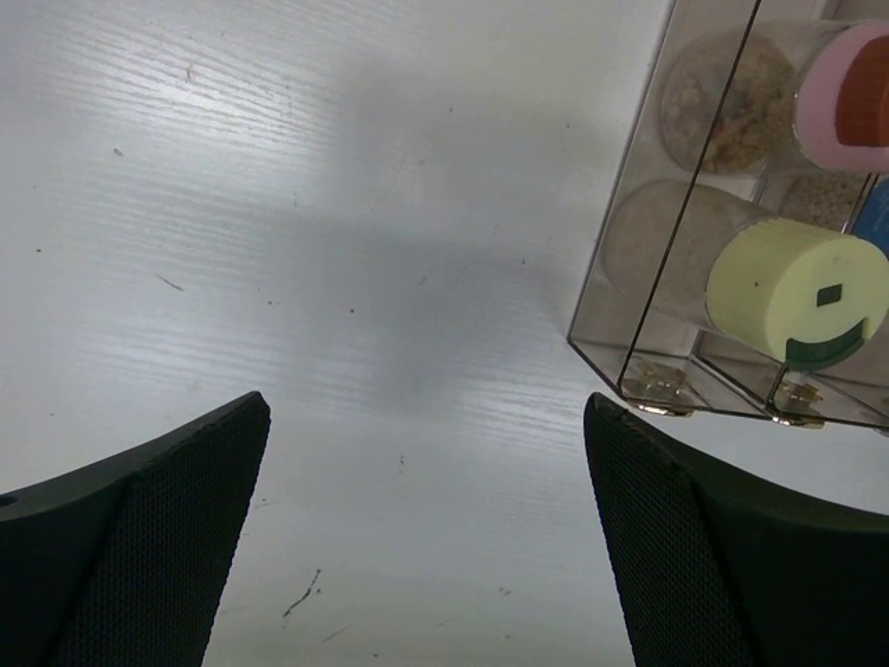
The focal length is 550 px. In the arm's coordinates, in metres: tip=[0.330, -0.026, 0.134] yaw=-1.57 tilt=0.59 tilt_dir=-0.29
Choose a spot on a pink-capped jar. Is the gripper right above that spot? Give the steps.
Pink-capped jar: at (803, 110)
Spot straight below the gripper: (386, 294)
Gap right in the image ≈ 0.137 m
Gap up in the image ≈ 0.079 m
Image right, in the arm's axes = (cos(yaw), sin(yaw)) = (cos(-1.57), sin(-1.57)) = (0.001, -1.000)
Image up, in the arm's axes = (-sin(yaw), cos(yaw)) = (1.000, 0.001)
Move = gap right × image right + gap up × image up = 0.137 × (0.001, -1.000) + 0.079 × (1.000, 0.001) = (0.079, -0.137) m
Target = tip + move = (0.330, -0.026) + (0.079, -0.137) = (0.409, -0.163) m
Length of the move = √(0.079² + (-0.137)²) = 0.158 m
Lined up (within 0.02 m)? 0.158 ≥ 0.02, so no
